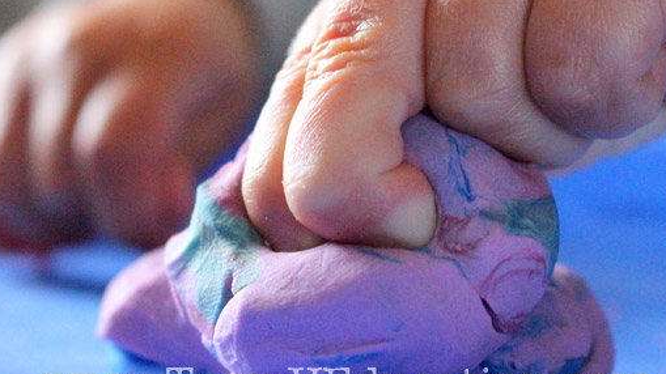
Would the purple play dough at x=370, y=284 be more than 60 cm from the camera in this shot? (Y/N) Answer: N
How far back from the lens is point x=575, y=3? Answer: 26.8 cm
Point x=613, y=124 from the purple play dough at x=370, y=284, distance? Answer: 5.7 cm
What's the depth to point x=541, y=25? Answer: 26.8 cm
Distance from camera to point x=507, y=140: does it exceed 21 cm? (Y/N) Answer: Y
What's the distance from my viewpoint to point x=613, y=124? Answer: 27.7 cm
